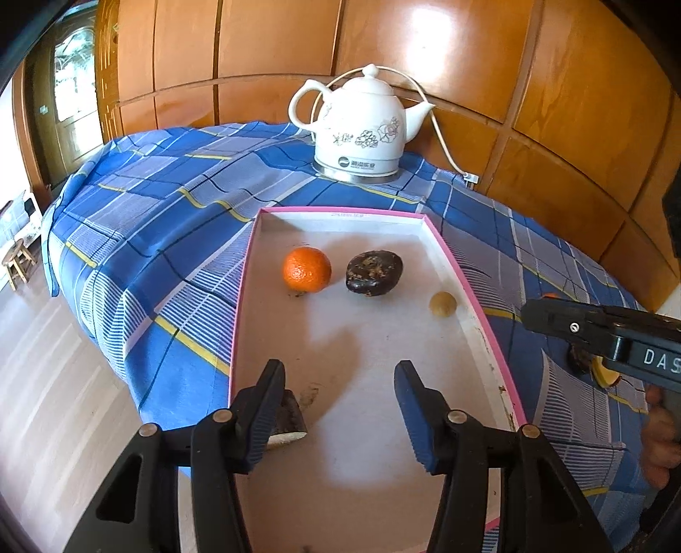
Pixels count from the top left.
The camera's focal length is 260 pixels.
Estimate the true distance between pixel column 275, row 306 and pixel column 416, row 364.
12.1 centimeters
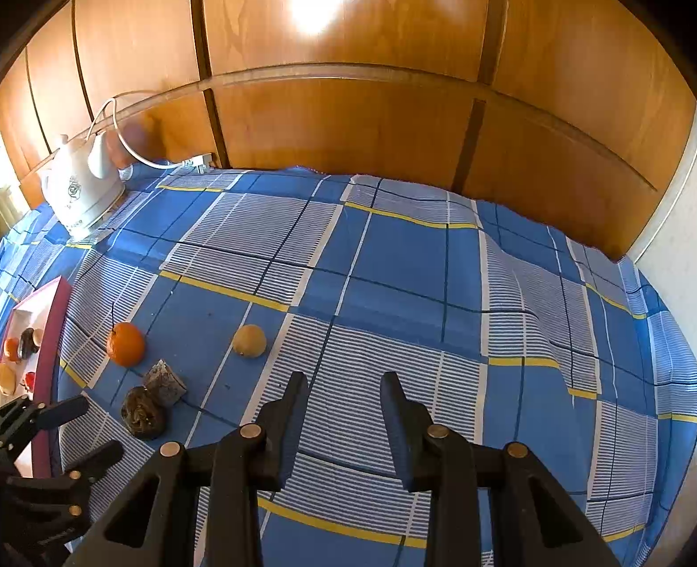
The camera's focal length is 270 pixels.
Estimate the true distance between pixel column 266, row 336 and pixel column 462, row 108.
34.9 centimeters
